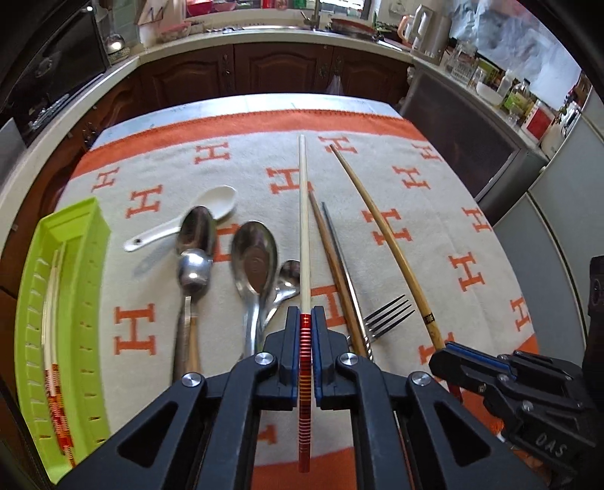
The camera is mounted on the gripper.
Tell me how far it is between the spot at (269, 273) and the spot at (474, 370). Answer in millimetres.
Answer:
The distance is about 166 millimetres.
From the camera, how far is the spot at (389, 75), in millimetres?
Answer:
It's 727 millimetres away.
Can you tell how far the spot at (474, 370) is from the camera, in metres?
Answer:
It's roughly 0.091 metres from the lens.
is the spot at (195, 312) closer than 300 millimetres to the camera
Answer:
yes
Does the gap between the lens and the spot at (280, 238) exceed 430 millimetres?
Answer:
no
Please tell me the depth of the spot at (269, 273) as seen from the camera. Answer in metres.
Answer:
The spot at (269, 273) sits about 0.190 metres away.
